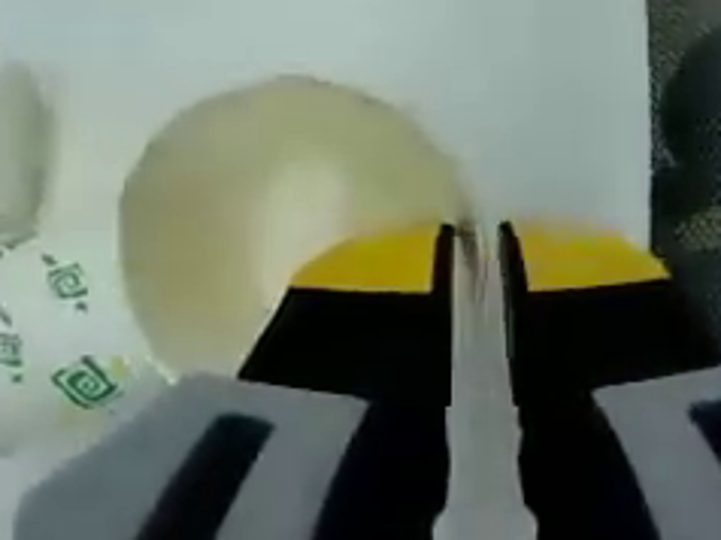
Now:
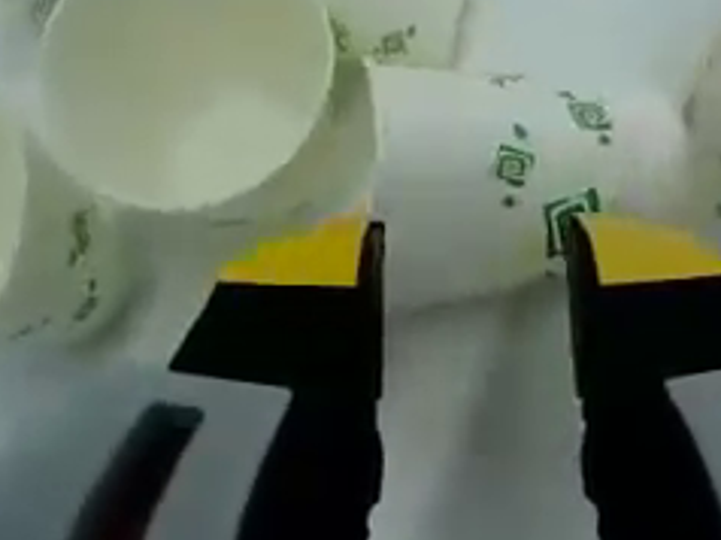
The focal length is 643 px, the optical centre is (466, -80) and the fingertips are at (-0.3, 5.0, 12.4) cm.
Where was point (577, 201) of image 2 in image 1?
[79, 369]
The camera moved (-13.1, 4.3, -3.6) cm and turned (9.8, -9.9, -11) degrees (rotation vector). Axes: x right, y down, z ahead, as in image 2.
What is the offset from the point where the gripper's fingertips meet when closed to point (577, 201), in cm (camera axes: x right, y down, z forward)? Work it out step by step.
Match in image 1: (79, 369)
Lens distortion: too large to triangulate
Depth by eye ≈ 14.2 cm
Right of the camera ≈ 2.6 cm
Down from the camera ≈ 6.7 cm
Offset = (right, down, depth) − fingertips = (2.6, 6.7, 14.2) − (-0.3, 5.0, 12.4) = (2.9, 1.7, 1.8) cm
Would closing now pinch that exact spot? no
